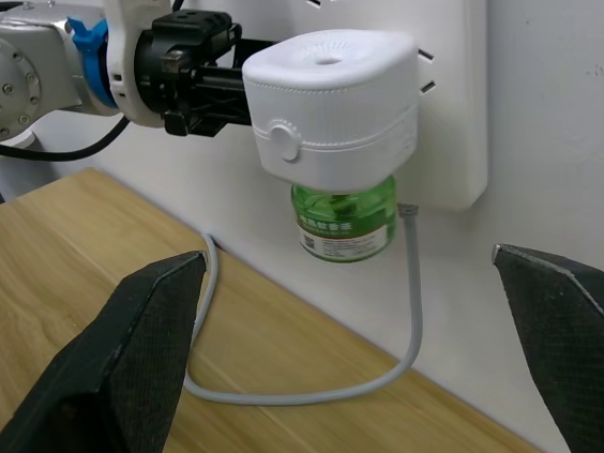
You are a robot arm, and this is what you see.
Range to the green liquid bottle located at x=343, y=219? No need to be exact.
Approx. 0.17 m

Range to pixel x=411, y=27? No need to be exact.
Approx. 0.19 m

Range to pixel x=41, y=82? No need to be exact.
Approx. 0.23 m

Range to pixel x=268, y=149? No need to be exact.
Approx. 0.16 m

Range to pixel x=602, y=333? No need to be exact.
Approx. 0.07 m

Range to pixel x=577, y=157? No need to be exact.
Approx. 0.20 m

